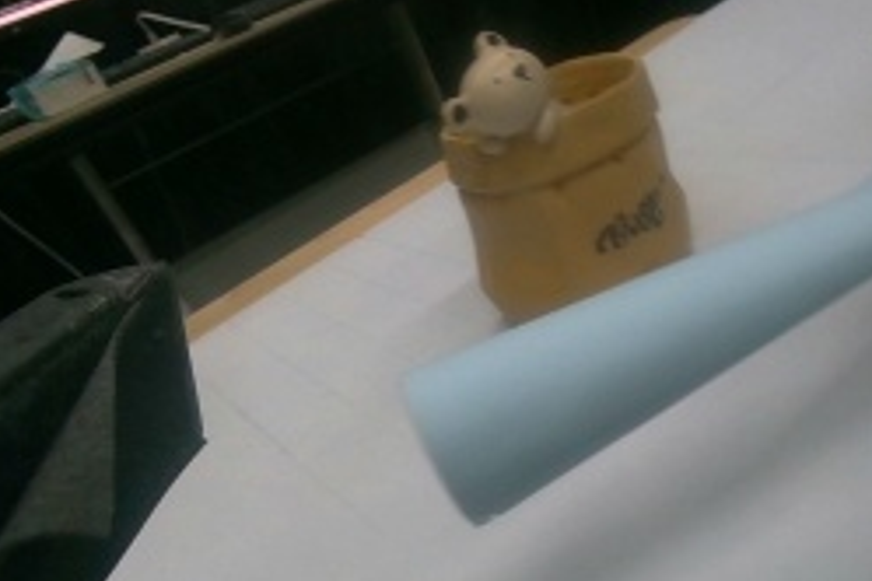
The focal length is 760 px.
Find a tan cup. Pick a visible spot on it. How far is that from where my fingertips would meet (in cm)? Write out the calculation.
Where the fingertips would meet: at (571, 307), depth ≈ 10.8 cm
Tan cup: at (576, 201), depth ≈ 25.1 cm
Forward = object depth - fingertip depth = 25.1 - 10.8 = 14.3 cm
Right of the fingertips ≈ 0.8 cm
Down from the fingertips ≈ -4.1 cm
Straight-line distance = sqrt(forward^2 + right^2 + down^2) = sqrt(14.3^2 + 0.8^2 + (-4.1)^2) = 14.9 cm
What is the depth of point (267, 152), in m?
1.690
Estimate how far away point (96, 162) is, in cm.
146.9
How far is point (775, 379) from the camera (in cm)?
22.4
